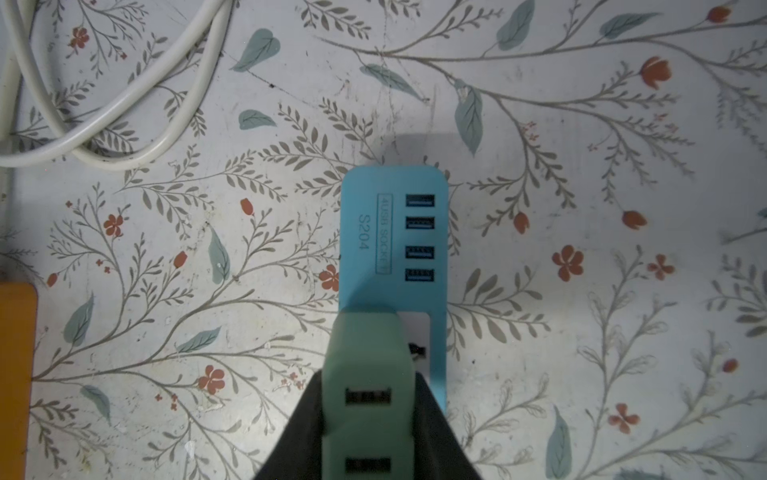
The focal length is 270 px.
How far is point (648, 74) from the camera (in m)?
0.145
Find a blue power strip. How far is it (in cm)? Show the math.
Position in the image: (392, 275)
Opposite edges: (339, 286), (446, 287)
Size in pixels = sqrt((446 - 339)^2 + (287 - 286)^2) = 107 px
Actual size ≈ 4.8 cm
Depth = focal length * actual size / size in pixels = 270 * 4.8 / 107 = 12.1 cm
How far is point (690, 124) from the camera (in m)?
0.142
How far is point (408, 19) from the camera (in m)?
0.157
